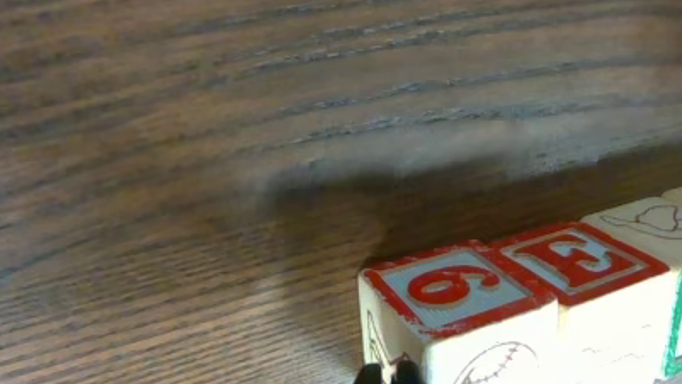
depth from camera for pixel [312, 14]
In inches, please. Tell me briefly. About 3.8 inches from the camera.
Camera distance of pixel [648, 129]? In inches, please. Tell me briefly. About 5.3 inches.
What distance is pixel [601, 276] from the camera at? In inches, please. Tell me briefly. About 4.3 inches from the camera.
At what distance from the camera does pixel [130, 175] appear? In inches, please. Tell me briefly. Roughly 3.7 inches.
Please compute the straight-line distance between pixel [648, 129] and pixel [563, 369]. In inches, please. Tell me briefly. Looks like 2.8 inches.
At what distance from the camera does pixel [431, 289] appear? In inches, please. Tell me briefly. That's 4.2 inches.
